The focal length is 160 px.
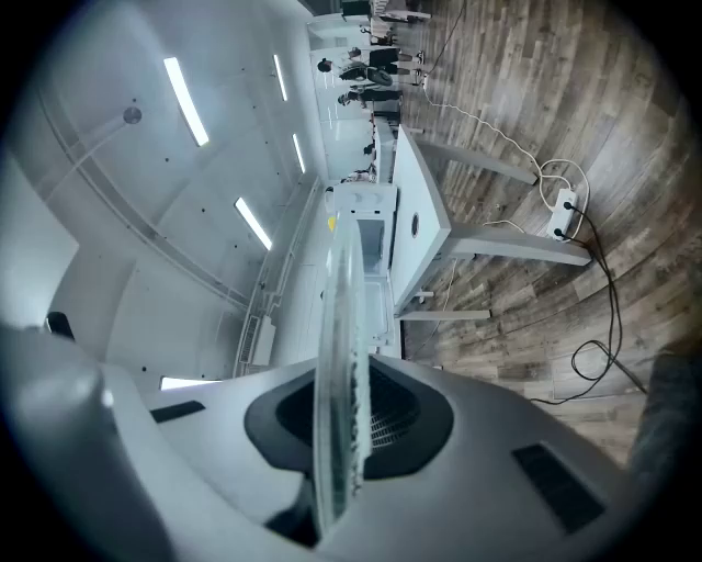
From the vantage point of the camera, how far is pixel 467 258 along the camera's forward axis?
1.149m

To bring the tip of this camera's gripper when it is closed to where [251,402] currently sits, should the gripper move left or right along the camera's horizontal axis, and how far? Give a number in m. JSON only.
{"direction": "left", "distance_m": 0.035}

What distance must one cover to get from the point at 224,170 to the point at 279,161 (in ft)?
6.676

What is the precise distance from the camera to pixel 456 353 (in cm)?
126.2

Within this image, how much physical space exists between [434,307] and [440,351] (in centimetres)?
50.1

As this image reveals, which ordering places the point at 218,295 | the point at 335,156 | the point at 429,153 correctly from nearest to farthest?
the point at 429,153, the point at 218,295, the point at 335,156

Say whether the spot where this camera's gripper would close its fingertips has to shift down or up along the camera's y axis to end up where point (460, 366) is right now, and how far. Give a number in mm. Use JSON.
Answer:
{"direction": "down", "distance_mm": 708}

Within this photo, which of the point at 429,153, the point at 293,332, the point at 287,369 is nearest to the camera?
the point at 287,369

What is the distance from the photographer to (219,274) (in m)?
2.581

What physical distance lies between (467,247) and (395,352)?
3.107 m

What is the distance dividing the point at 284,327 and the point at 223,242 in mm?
2173

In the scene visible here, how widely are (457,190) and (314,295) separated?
3.338 metres

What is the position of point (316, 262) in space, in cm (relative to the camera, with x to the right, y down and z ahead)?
(-92.0, -37.1, 413.3)

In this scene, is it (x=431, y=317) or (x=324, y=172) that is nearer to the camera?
(x=431, y=317)

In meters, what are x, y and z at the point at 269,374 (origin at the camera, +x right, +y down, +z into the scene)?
(-0.043, 0.051, 0.073)

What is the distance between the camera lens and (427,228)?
310 millimetres

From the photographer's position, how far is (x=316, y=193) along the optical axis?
5166 mm

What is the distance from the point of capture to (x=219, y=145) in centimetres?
205.2

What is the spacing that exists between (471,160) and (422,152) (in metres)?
0.223

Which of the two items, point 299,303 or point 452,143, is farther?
point 299,303

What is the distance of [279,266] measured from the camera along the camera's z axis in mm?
3748

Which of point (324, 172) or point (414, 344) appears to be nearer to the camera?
point (414, 344)

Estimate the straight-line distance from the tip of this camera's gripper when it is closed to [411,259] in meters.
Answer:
0.366

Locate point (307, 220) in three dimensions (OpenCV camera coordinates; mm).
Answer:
(-1345, -1717, 4710)

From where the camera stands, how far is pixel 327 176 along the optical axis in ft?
16.658

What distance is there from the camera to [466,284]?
1.213m

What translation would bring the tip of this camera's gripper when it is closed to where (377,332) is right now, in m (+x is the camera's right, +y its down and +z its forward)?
(0.096, 0.140, 0.459)
